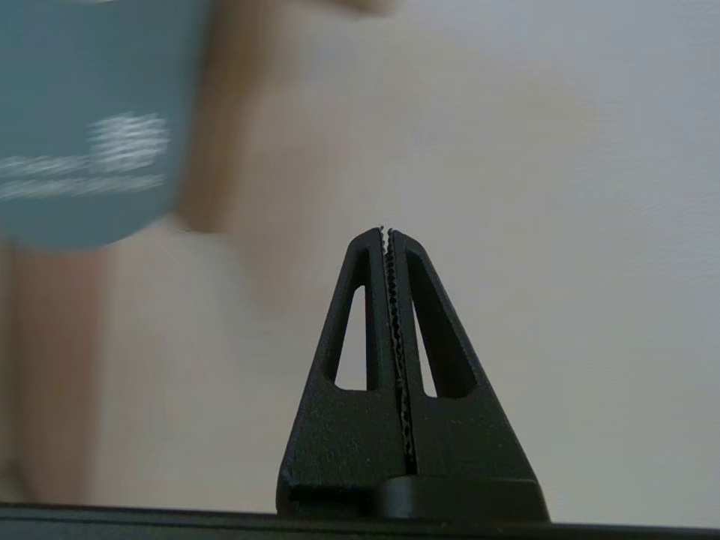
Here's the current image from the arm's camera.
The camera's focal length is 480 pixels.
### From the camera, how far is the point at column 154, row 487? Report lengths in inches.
15.5 in

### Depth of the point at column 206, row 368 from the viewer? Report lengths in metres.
0.298 m

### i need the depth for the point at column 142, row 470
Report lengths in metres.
0.396 m

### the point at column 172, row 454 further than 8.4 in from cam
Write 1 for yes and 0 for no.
1

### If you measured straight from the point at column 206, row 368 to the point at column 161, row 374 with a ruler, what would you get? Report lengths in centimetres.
5.0 cm

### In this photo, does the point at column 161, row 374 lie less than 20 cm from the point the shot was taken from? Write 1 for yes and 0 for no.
0

